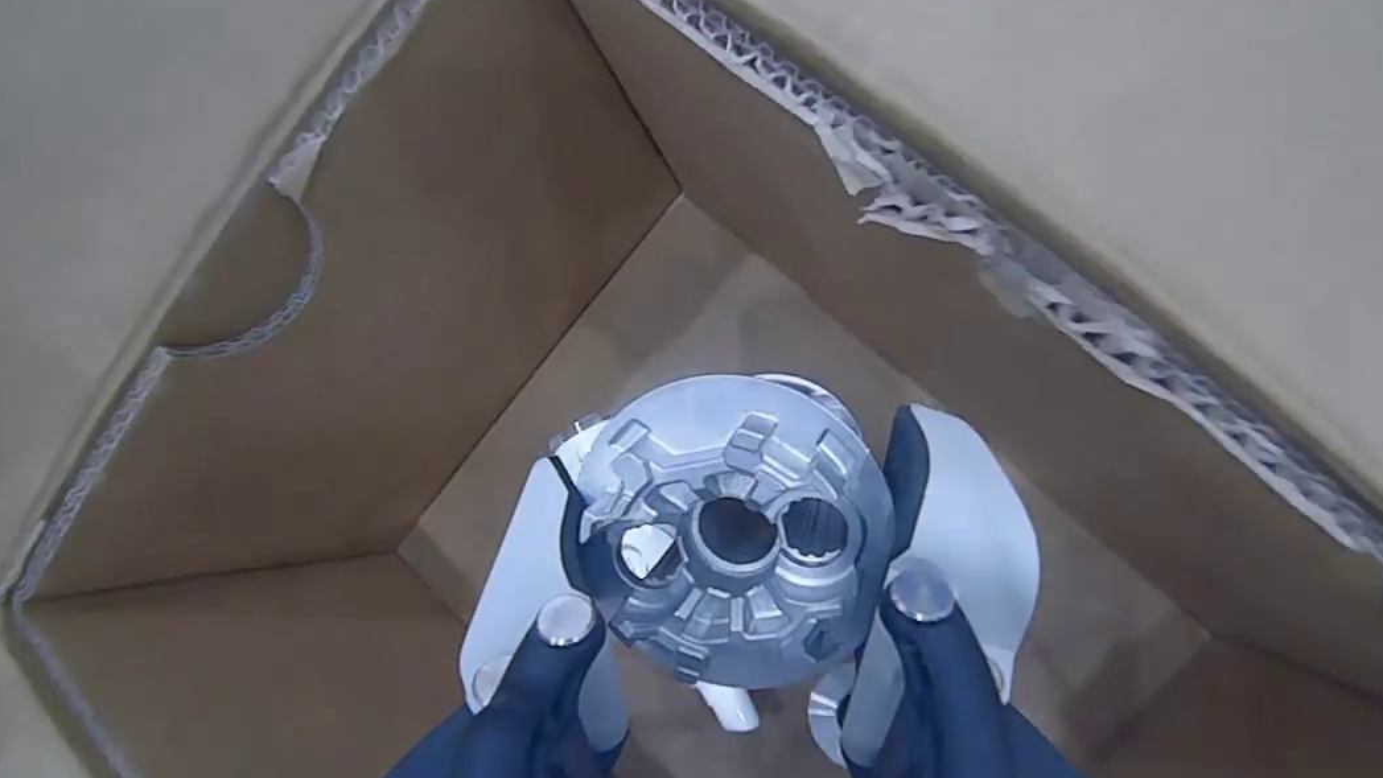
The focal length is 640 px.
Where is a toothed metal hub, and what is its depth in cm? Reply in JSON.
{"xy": [735, 530], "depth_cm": 10.3}
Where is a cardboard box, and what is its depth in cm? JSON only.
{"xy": [1169, 118], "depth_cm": 10.6}
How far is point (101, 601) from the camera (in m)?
0.17
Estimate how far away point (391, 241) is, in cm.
17.8
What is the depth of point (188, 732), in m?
0.16
